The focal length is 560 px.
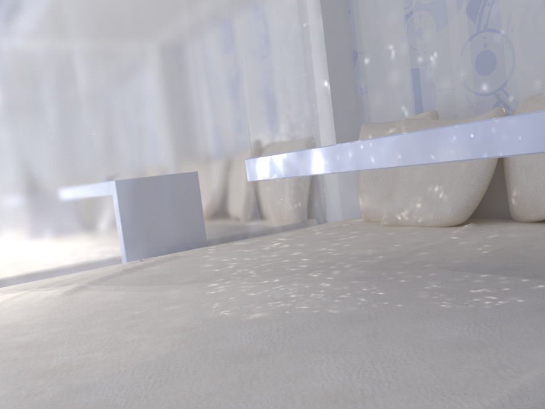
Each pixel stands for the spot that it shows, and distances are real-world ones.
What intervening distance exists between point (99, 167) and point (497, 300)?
1870 mm

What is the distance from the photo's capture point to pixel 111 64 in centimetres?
249

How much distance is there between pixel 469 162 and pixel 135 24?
1588mm

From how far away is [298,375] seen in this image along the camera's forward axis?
82 cm

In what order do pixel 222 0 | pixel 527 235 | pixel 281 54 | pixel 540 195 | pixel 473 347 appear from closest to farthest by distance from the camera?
pixel 473 347 → pixel 527 235 → pixel 540 195 → pixel 222 0 → pixel 281 54

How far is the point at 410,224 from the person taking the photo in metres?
2.36

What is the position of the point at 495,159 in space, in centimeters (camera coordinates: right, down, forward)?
(86, -17, 214)

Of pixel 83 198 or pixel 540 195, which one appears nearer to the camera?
pixel 540 195

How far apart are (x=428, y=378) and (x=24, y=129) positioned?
80.0 inches

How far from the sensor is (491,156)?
94cm

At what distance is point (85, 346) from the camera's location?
1137 mm

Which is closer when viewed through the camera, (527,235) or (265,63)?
(527,235)

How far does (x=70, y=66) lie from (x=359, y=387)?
2097mm

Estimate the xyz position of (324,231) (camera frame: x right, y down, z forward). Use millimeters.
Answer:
(237, 123, 2539)

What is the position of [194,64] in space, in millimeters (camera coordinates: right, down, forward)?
(-379, -677, 2742)

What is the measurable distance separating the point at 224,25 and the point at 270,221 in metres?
1.02

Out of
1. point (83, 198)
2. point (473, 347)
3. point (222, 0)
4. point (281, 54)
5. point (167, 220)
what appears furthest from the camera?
point (281, 54)

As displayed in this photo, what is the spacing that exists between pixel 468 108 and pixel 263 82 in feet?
3.40

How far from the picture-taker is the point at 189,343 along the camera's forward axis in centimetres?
103

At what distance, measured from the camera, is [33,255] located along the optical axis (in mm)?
2339

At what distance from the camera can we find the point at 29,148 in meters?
2.30

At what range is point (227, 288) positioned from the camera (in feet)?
4.98

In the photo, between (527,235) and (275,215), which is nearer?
(527,235)
